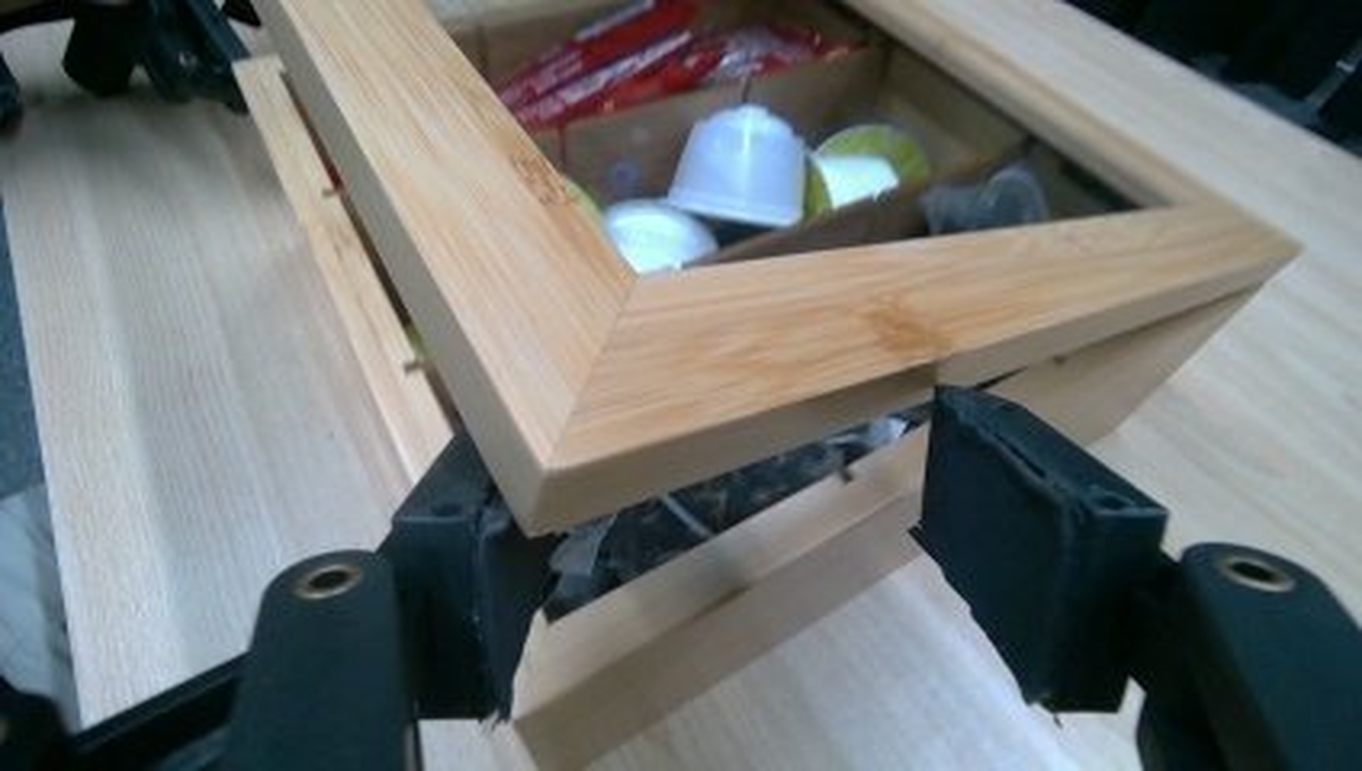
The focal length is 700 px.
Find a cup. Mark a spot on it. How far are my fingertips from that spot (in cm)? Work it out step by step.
Where the fingertips would meet: pixel (735, 426), depth ≈ 11.2 cm
Cup: pixel (740, 168), depth ≈ 21.9 cm
Forward = object depth − fingertip depth = 21.9 − 11.2 = 10.7 cm
Right of the fingertips ≈ 1.0 cm
Down from the fingertips ≈ -7.4 cm
Straight-line distance = √(forward² + right² + down²) = √(10.7² + 1.0² + (-7.4)²) = 13.0 cm
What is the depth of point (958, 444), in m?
0.09
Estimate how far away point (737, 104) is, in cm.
24.3
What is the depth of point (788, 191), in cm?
22.3
